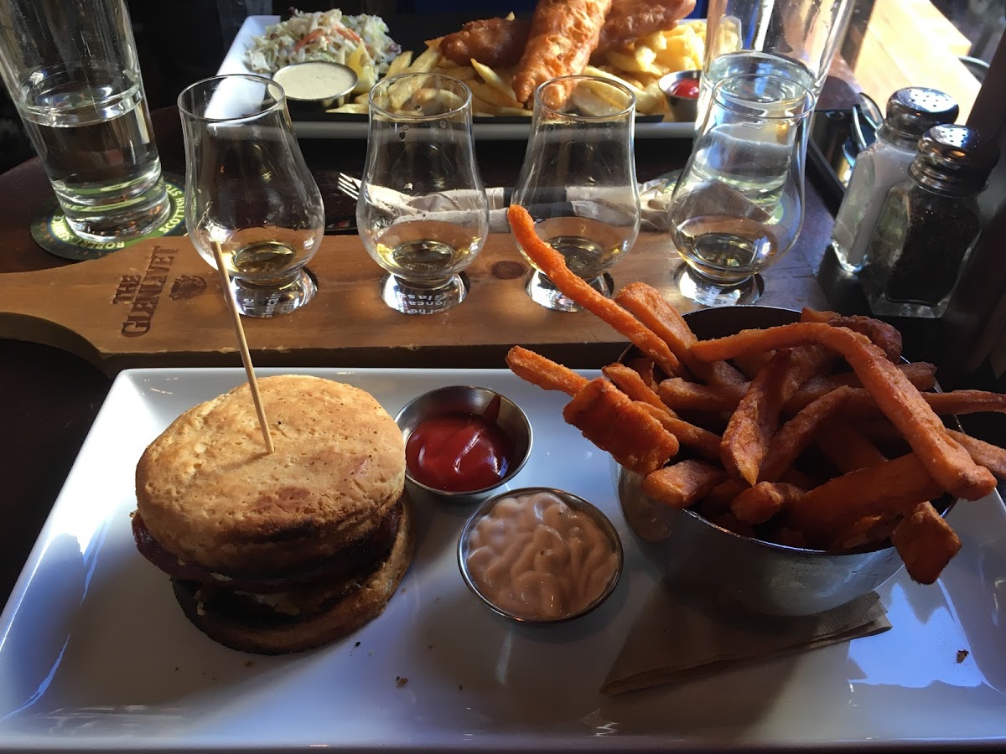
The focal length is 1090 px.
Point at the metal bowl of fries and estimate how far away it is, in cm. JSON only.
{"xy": [741, 551], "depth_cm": 38.1}
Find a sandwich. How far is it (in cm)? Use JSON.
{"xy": [277, 513], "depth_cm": 40.3}
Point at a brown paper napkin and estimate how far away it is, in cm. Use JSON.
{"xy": [725, 638], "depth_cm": 42.6}
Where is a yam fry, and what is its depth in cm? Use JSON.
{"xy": [882, 392], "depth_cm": 37.6}
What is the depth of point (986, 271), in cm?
52.4
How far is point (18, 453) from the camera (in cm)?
50.1
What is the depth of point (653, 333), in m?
0.431
